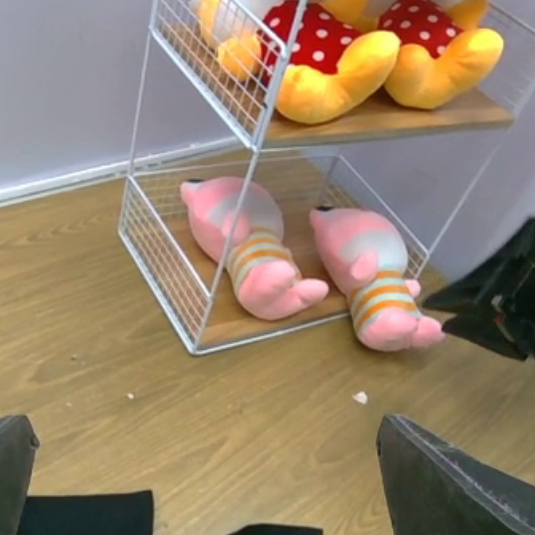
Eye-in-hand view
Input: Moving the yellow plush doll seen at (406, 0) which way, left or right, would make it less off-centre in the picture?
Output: left
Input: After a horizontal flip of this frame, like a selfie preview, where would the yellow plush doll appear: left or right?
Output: left
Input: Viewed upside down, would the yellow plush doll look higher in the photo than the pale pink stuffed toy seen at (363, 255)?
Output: no
